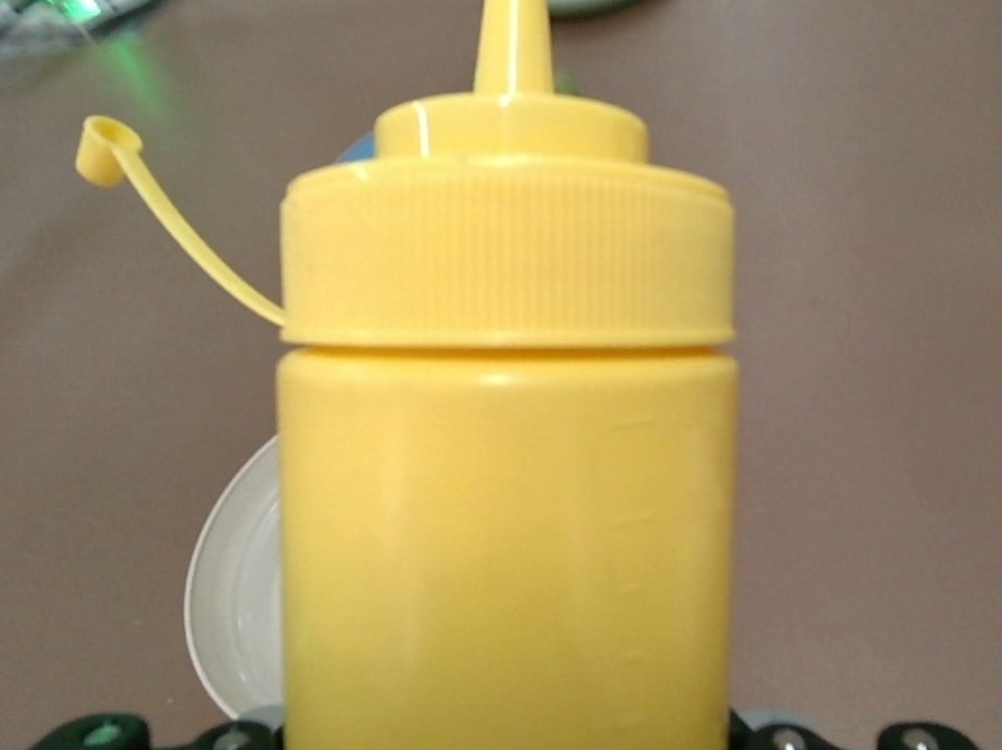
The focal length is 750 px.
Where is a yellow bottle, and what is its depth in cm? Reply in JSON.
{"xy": [508, 392], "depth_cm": 7.7}
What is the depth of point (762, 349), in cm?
43.7
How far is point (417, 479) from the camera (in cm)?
7.8
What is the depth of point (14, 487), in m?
0.460
